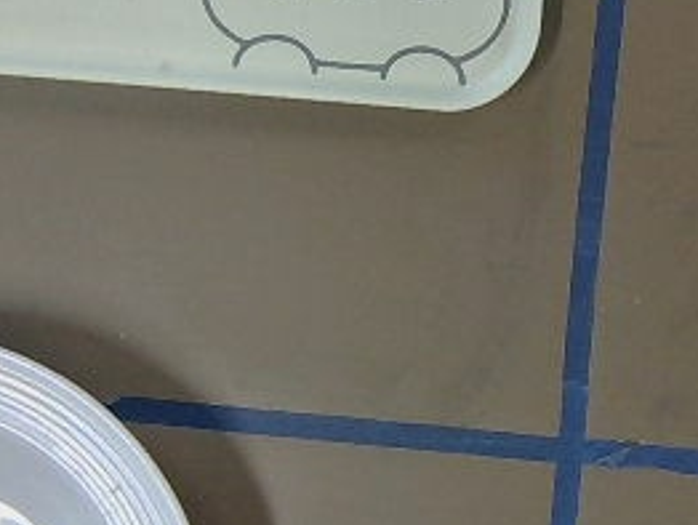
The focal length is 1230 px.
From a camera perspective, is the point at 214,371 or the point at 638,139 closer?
the point at 638,139

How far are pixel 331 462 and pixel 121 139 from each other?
0.147 metres

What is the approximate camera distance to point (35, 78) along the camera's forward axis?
0.495m

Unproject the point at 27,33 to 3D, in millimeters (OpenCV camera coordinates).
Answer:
(-119, -87, 493)

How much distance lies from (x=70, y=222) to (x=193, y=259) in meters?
0.049

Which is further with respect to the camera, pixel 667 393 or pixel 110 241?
pixel 110 241

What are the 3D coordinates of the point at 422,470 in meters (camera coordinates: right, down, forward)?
(0.028, 0.081, 0.480)

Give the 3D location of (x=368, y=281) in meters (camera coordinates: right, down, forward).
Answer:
(0.008, 0.007, 0.479)

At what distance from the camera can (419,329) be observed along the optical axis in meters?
0.477

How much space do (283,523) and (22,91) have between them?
0.193m

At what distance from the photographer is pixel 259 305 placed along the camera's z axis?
0.487 metres

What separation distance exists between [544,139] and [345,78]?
0.079 meters

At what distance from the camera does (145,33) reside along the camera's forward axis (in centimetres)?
48.5

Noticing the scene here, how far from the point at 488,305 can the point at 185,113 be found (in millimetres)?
137

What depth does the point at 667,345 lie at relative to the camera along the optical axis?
1.512 ft

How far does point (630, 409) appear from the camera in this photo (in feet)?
1.525

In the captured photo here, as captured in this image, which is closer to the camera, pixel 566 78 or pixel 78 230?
pixel 566 78

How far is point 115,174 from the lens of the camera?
49.2 centimetres

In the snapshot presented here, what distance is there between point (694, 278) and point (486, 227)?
8.2cm

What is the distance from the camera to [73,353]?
1.642 feet

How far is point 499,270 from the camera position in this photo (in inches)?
18.50
